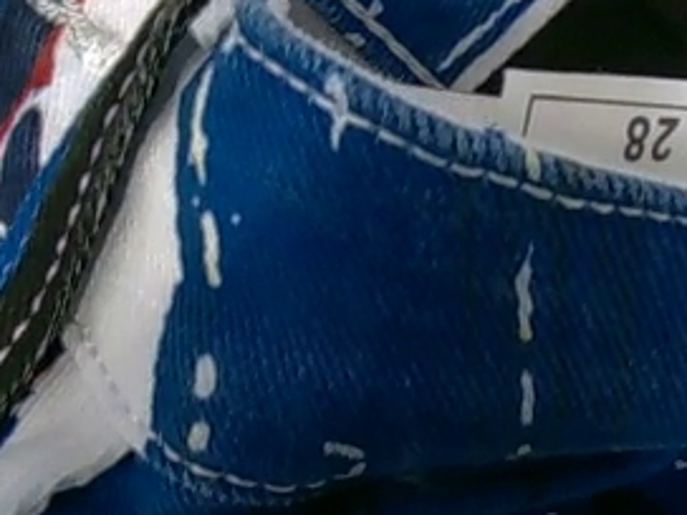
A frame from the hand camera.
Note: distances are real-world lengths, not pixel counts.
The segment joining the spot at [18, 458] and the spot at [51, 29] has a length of 4.3 cm.
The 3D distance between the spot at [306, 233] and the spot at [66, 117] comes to 3.5 cm.
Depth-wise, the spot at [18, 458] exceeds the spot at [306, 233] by 2.1 cm.
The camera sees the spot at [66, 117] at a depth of 10.4 cm.
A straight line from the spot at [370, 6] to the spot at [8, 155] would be 4.1 cm long.
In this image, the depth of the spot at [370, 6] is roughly 11.5 cm.
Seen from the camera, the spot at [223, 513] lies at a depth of 9.7 cm.
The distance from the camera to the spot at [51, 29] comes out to 10.8 cm.
